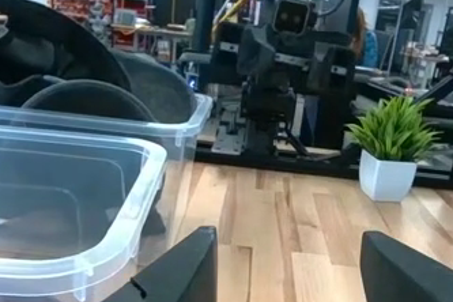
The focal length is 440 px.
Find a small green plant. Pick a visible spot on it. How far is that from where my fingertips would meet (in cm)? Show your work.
Where the fingertips would meet: pixel (296, 248), depth ≈ 11.0 cm
Small green plant: pixel (392, 133), depth ≈ 65.0 cm
Ahead = object depth - fingertip depth = 65.0 - 11.0 = 54.0 cm
Right of the fingertips ≈ 19.2 cm
Down from the fingertips ≈ -7.4 cm
Total distance = sqrt(ahead^2 + right^2 + down^2) = sqrt(54.0^2 + 19.2^2 + (-7.4)^2) = 57.8 cm
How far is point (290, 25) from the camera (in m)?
0.610
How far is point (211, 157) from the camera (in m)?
0.749
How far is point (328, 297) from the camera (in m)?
0.407
